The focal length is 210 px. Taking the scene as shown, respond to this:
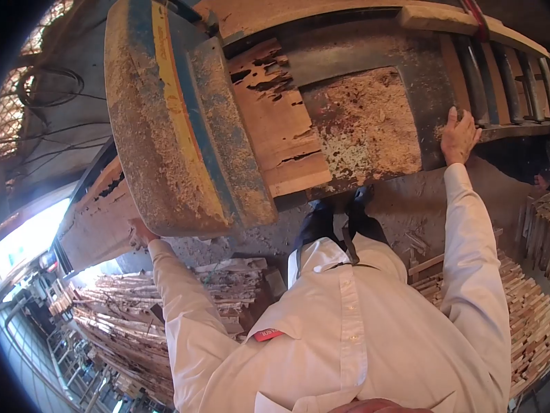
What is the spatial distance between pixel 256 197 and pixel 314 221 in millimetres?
641

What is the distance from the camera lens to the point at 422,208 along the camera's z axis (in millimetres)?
1290

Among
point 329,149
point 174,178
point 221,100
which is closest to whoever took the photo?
point 174,178

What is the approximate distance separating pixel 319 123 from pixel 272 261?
1597 mm

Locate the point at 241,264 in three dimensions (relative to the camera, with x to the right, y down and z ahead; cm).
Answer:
(-25.7, 42.6, 152.8)

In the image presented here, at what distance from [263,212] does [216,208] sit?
9.1cm

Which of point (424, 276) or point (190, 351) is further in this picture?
point (424, 276)

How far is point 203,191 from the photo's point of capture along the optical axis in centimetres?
28.8

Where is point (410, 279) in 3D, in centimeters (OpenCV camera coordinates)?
(112.4, 60.6, 141.8)

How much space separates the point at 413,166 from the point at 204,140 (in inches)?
18.52

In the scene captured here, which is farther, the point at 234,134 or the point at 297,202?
the point at 297,202

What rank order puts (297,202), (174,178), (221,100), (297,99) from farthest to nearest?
(297,202), (297,99), (221,100), (174,178)

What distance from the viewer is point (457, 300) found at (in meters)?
0.203

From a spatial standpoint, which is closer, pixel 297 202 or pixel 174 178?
pixel 174 178

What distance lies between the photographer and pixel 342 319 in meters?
0.254

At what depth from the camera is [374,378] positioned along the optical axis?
142 mm

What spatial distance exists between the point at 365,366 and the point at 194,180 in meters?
0.307

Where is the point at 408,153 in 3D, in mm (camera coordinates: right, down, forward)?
(317, -134, 423)

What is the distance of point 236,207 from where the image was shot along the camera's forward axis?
0.371 m

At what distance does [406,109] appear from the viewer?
1.259ft

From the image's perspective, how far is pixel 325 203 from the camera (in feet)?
4.128

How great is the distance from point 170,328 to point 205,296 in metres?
0.111

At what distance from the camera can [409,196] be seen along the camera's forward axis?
1281 mm
